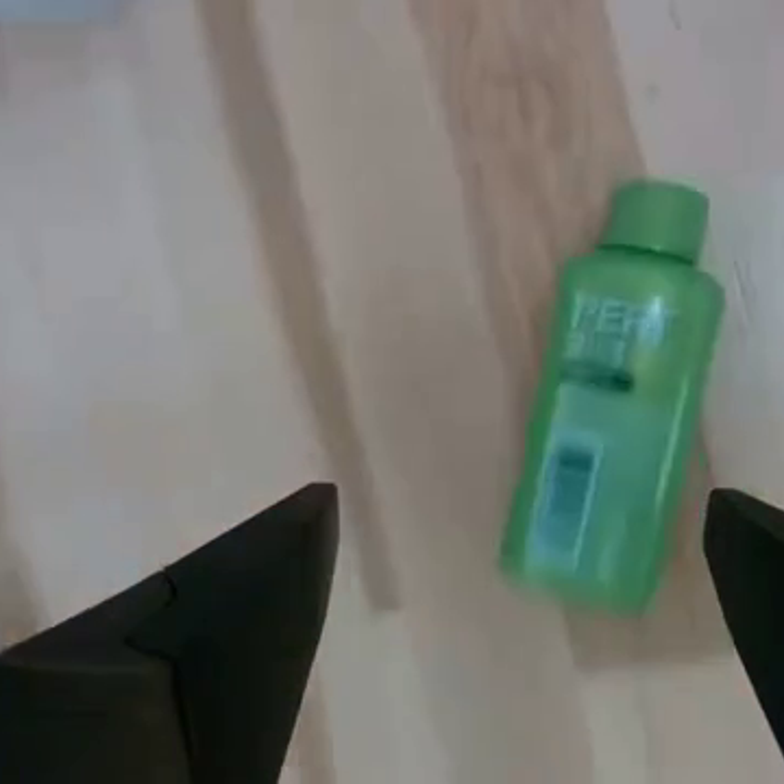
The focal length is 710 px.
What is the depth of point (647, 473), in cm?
15.6
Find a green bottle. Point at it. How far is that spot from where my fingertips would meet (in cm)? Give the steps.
Where the fingertips would meet: pixel (525, 515), depth ≈ 10.9 cm
Green bottle: pixel (606, 401), depth ≈ 15.6 cm
Forward = object depth − fingertip depth = 15.6 − 10.9 = 4.7 cm
Right of the fingertips ≈ 2.2 cm
Down from the fingertips ≈ -1.7 cm
Total distance = √(forward² + right² + down²) = √(4.7² + 2.2² + (-1.7)²) = 5.5 cm
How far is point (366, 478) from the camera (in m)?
0.197
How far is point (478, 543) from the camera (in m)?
0.191
